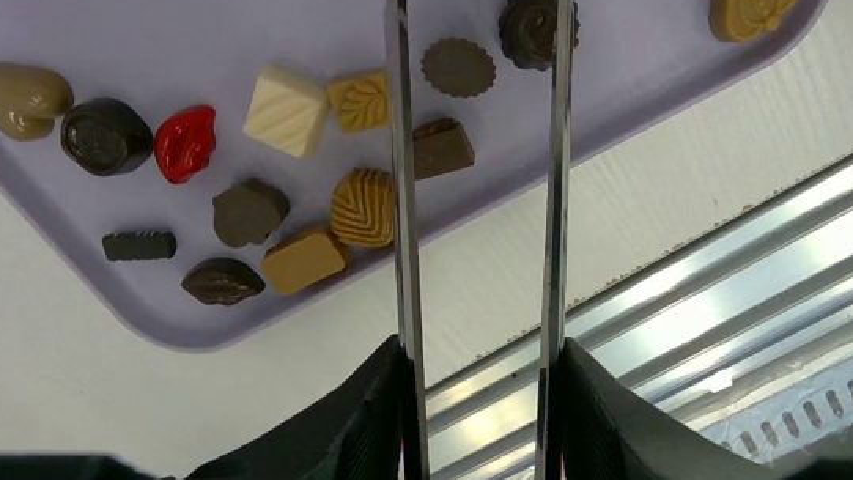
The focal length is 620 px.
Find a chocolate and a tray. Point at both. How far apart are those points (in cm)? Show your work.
Chocolate: pixel (106, 137), depth ≈ 22.0 cm
Tray: pixel (162, 5), depth ≈ 21.5 cm
Gap across the image ≈ 5.1 cm
Depth gap = 22.0 - 21.5 = 0.5 cm
Straight-line distance = √(gap across the image² + depth gap²) = √(5.1² + 0.5²) = 5.1 cm
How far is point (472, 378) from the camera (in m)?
0.29
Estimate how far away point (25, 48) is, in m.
0.22
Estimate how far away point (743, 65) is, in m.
0.22
